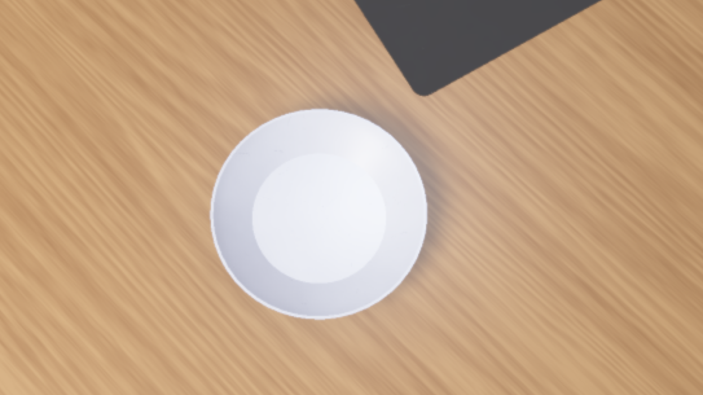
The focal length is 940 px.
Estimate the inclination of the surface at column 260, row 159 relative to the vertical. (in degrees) approximately 57 deg
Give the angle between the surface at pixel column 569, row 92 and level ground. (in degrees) approximately 0 deg
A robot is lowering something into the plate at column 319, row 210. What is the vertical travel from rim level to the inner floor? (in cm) approximately 1.6cm
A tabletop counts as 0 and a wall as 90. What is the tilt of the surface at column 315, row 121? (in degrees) approximately 38 deg
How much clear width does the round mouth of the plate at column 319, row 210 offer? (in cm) approximately 12.9cm
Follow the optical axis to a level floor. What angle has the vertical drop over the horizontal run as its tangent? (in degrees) approximately 74 deg
